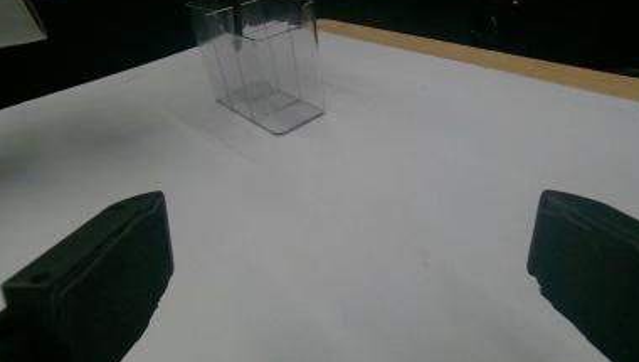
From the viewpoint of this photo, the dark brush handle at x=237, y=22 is 32.6 cm away.
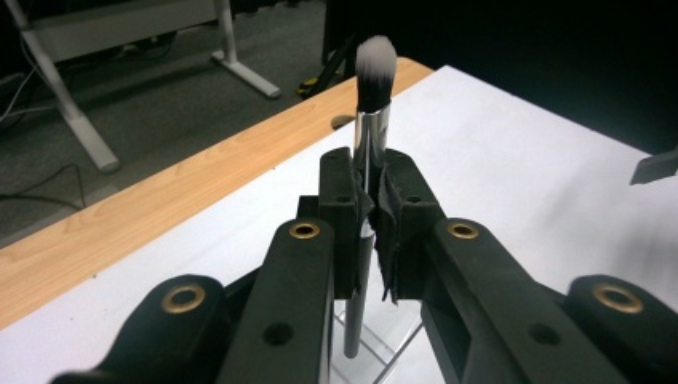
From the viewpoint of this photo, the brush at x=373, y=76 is 9.0 cm away.
